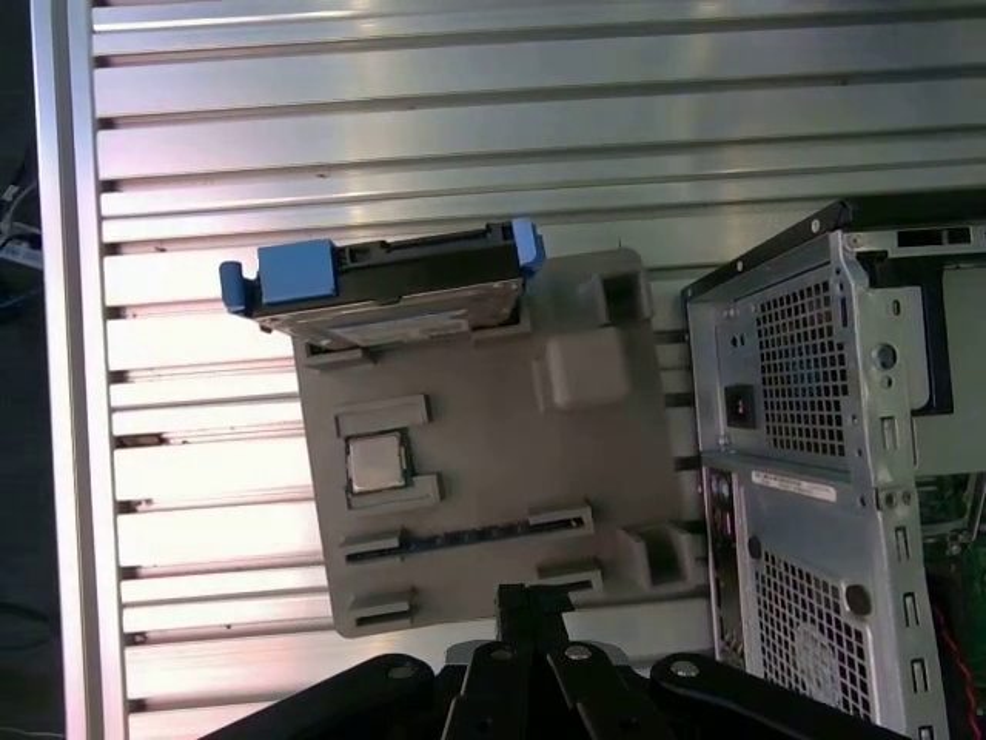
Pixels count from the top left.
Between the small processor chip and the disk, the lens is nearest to the disk.
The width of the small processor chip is 1.4 in.
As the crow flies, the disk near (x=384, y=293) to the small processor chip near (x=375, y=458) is 6.2 in.
